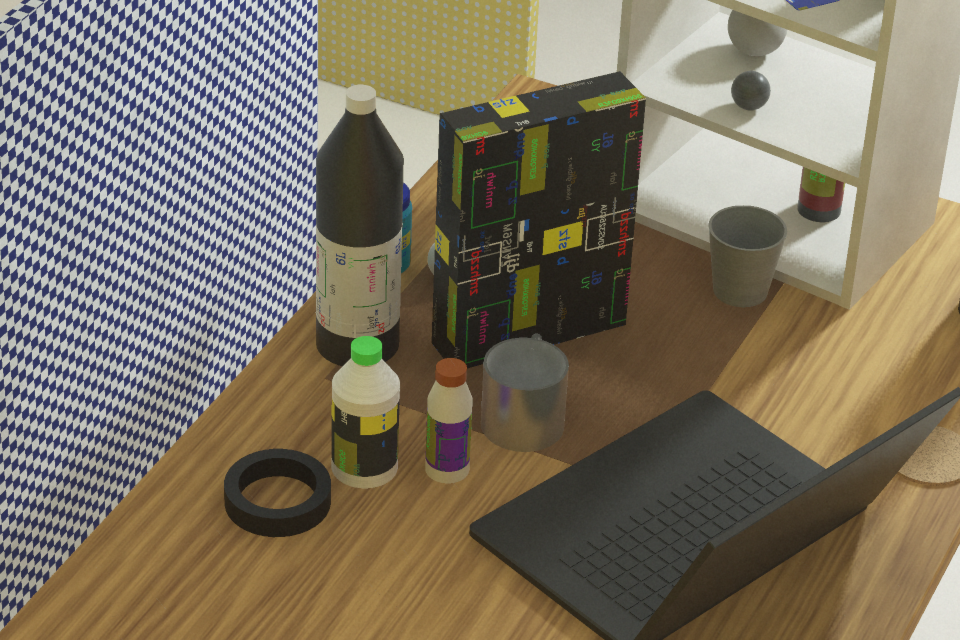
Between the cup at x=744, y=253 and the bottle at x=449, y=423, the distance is 0.43 meters.
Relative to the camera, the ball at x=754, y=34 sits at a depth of 2.96 meters.
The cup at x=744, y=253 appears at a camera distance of 2.85 meters.
